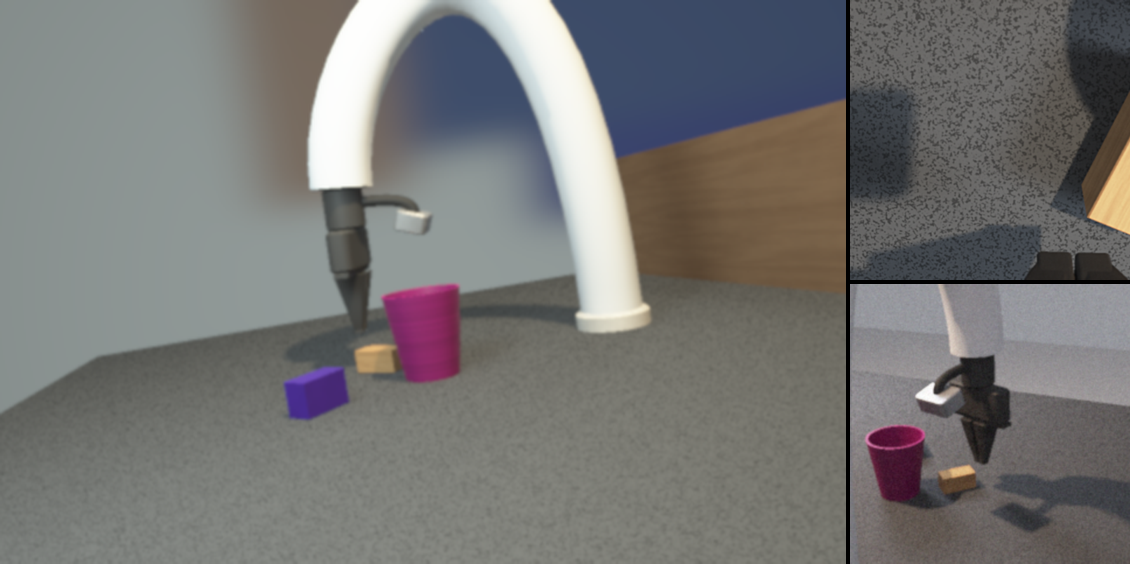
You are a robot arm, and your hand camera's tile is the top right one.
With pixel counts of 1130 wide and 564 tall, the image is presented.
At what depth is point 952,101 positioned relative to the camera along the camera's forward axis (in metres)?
0.160

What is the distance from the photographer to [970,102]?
159 mm

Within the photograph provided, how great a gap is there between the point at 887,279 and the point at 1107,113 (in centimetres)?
11.6

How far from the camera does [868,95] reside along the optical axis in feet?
0.536

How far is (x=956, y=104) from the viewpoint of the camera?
0.526 ft

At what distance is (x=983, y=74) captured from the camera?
6.11 inches

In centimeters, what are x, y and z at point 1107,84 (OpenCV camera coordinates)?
(4.1, -2.0, 15.1)

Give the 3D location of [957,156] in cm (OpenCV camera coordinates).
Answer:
(-1.2, 0.6, 16.7)

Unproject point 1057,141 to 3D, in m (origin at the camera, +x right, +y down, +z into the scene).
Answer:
(0.025, 0.001, 0.160)

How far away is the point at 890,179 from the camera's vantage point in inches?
6.85

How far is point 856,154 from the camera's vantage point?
0.565 ft

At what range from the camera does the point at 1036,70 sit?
5.99 inches

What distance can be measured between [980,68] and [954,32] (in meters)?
0.015

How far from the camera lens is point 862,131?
0.169m
